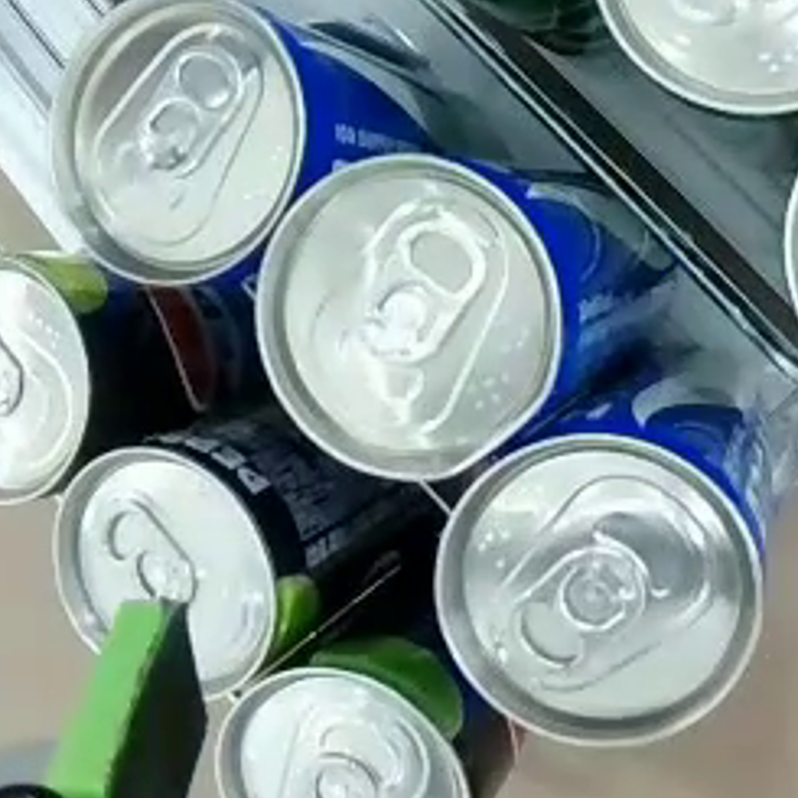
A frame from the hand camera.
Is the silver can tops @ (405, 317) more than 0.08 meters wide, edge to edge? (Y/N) N.
